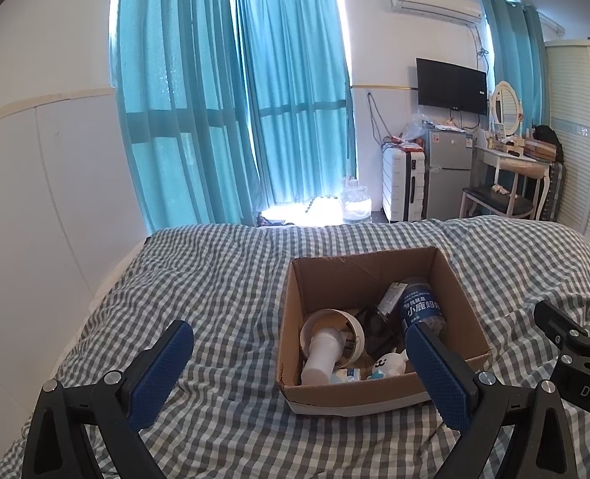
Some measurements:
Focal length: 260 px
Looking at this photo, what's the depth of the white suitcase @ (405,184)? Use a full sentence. Measured from the camera, the white suitcase @ (405,184) is 70.7 inches away.
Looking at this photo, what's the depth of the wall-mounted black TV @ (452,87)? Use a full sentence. Measured from the camera, the wall-mounted black TV @ (452,87) is 64.6 inches away.
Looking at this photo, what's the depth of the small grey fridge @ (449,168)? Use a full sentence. Measured from the camera, the small grey fridge @ (449,168) is 66.9 inches away.
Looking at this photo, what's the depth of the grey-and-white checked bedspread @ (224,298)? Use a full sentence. Measured from the camera, the grey-and-white checked bedspread @ (224,298) is 17.5 inches away.
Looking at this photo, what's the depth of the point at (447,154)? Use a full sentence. Measured from the camera, the point at (447,154) is 65.3 inches away.
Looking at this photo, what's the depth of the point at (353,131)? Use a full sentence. Measured from the camera, the point at (353,131) is 82.2 inches away.
